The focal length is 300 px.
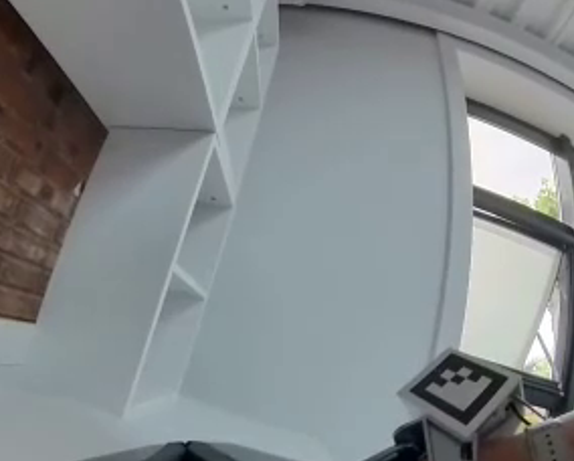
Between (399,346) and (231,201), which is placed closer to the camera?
(231,201)

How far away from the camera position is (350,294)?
1.078m

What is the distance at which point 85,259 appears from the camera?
44.3cm

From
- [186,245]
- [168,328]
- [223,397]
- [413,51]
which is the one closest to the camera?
[168,328]

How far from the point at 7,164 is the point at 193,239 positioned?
46.4 cm

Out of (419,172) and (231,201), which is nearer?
(231,201)

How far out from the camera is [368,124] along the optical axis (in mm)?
1375

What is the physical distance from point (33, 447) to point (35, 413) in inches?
3.42

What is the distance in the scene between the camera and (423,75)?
1.548 metres

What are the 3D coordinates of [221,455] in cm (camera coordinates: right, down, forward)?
(-1.7, 7.3, 8.0)

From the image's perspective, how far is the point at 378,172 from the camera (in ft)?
4.201

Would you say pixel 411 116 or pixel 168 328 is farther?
pixel 411 116

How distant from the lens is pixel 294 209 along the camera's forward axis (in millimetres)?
1180

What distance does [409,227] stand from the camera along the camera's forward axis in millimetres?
1201

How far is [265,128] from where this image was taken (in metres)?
1.318

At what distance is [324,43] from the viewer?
1587 millimetres

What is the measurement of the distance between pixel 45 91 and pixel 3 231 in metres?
0.276

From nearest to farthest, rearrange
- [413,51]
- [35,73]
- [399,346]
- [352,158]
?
[35,73], [399,346], [352,158], [413,51]

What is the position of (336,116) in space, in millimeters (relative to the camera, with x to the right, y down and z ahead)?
(225, -493, 1375)

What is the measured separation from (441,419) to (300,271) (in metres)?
0.918

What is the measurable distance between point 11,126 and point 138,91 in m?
0.228

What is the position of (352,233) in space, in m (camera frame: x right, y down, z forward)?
(0.240, 0.008, 1.165)

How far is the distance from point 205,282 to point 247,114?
531 mm
